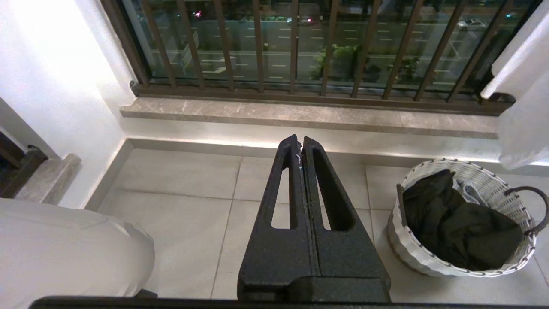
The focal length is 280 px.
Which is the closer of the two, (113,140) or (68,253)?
(68,253)

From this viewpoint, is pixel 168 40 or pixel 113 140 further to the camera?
pixel 113 140

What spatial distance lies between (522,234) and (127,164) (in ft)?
5.05

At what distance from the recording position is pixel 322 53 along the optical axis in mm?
1054

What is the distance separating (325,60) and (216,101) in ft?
1.60

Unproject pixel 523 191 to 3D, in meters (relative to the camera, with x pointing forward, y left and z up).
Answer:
(1.230, -1.092, -0.167)

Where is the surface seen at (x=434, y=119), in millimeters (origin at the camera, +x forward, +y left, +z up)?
(1144, -647, 141)

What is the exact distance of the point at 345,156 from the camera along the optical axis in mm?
1307

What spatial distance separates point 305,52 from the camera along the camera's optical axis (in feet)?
3.48

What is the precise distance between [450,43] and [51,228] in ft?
4.01

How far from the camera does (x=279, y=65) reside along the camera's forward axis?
111.2 cm

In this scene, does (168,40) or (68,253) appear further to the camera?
(168,40)

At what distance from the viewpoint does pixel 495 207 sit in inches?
35.70

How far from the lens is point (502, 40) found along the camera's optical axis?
3.207 feet

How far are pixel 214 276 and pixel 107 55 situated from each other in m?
0.93

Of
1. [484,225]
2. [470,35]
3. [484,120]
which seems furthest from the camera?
[484,120]

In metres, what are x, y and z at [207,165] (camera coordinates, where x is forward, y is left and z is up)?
(1.356, 0.328, -0.051)

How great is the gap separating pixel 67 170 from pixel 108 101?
1.126 feet

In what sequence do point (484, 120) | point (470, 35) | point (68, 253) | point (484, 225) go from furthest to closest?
point (484, 120), point (470, 35), point (484, 225), point (68, 253)

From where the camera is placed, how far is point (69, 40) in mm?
1009

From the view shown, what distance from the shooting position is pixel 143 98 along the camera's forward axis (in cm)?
123.8

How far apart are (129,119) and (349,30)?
1010 millimetres

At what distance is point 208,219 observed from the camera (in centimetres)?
118.6
